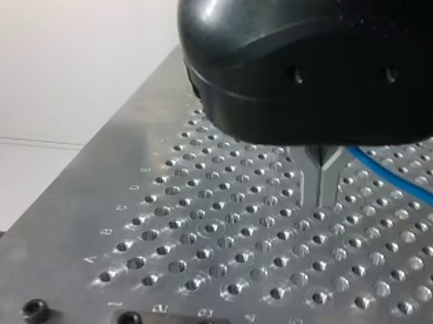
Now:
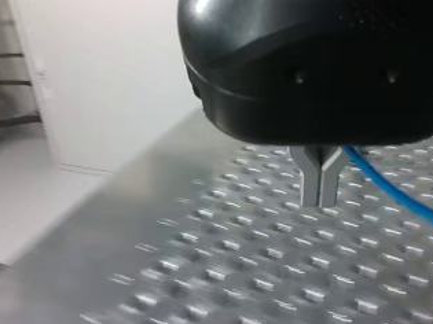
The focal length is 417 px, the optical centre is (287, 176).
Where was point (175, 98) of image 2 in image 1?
[97, 61]
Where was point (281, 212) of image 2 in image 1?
[226, 174]
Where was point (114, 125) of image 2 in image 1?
[33, 91]
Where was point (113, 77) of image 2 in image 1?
[27, 40]
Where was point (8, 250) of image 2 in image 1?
out of view
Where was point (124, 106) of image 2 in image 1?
[42, 71]
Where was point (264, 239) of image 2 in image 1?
[215, 195]
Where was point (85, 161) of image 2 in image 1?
[4, 130]
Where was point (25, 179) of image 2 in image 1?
out of view
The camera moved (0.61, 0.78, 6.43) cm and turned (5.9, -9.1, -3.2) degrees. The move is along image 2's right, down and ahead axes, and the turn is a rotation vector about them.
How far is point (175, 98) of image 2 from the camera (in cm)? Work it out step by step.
Same point in image 1: (97, 61)
Lens distortion: small
Without the rotation = (97, 61) rotated by (-5.9, 9.1, 3.2) degrees = (180, 103)
Disparity in x = 180 - 175 = 5 px, too small to triangulate
Depth by eye ≈ 135.1 cm
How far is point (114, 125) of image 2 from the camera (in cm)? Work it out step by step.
Same point in image 1: (33, 91)
Lens distortion: small
Without the rotation = (33, 91) rotated by (-5.9, 9.1, 3.2) degrees = (123, 129)
Disparity in x = 123 - 114 = 9 px, too small to triangulate
Depth by eye ≈ 145.3 cm
